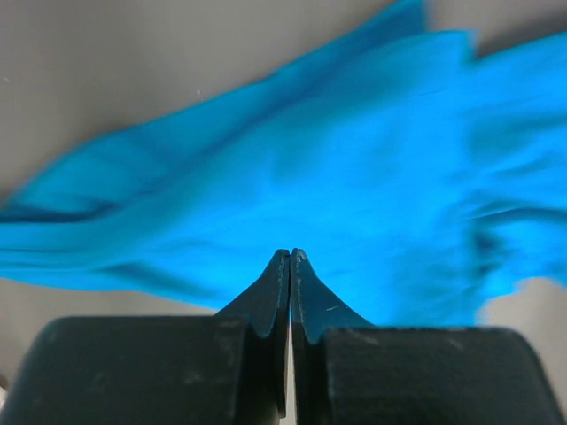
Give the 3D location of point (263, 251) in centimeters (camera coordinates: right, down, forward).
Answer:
(-1.6, 2.6, 22.9)

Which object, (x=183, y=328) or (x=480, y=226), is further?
(x=480, y=226)

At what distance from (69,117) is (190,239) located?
0.09 meters

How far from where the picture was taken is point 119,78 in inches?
6.42

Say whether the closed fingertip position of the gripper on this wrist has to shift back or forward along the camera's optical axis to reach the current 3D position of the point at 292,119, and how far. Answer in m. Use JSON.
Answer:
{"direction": "forward", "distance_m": 0.035}

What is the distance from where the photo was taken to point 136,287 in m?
0.22

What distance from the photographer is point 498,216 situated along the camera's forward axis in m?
0.25

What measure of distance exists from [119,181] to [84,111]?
1.53 inches

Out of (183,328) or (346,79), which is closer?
(183,328)

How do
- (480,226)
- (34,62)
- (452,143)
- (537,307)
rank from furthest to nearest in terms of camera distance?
(537,307) > (480,226) > (452,143) > (34,62)

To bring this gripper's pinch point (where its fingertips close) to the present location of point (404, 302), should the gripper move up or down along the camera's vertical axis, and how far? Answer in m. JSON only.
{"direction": "down", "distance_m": 0.053}

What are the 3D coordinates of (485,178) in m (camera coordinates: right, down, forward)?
(0.132, -0.023, 0.229)

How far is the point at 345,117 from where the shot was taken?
185 millimetres

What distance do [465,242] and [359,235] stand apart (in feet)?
0.29

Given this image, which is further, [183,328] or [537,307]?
[537,307]

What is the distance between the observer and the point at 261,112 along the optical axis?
0.598 ft

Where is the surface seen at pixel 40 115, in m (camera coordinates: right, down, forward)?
(-0.119, -0.047, 0.165)

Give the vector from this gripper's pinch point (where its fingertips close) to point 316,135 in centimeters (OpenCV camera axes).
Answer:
(1.5, -6.2, 3.9)

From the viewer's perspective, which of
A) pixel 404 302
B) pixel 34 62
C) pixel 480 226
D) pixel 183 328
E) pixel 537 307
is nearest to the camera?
pixel 183 328

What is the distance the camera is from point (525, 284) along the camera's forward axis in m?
0.30

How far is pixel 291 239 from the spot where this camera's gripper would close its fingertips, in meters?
0.08

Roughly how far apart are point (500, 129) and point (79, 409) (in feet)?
0.81

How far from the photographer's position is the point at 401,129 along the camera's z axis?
0.654 ft

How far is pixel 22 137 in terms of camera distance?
0.553 feet

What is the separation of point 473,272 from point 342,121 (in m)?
0.18

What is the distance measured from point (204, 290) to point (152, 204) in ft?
0.23

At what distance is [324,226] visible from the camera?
22.7 cm
